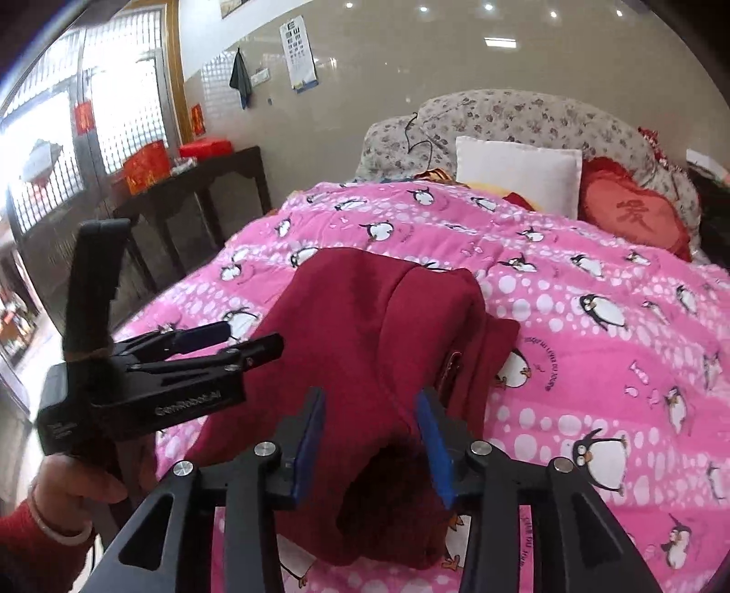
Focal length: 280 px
depth reading for the surface at (226, 127): 1.50 m.
camera depth of the surface at (159, 163): 1.16 m.
the surface at (534, 481) depth from viewpoint: 0.06 m.
dist the surface at (159, 163) to the surface at (237, 514): 1.96 m.
